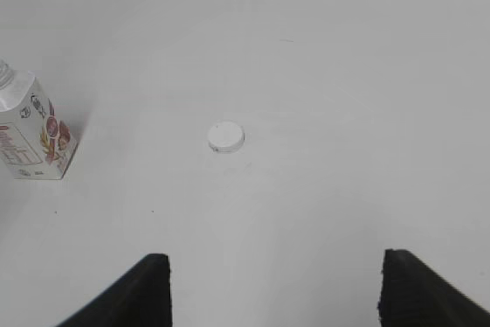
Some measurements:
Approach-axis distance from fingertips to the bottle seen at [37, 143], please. 27.4 cm.
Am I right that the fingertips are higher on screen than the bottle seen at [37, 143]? No.
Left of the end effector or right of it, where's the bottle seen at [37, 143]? Left.
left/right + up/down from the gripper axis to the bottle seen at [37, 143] Left by 20.8 cm; down by 4.5 cm.
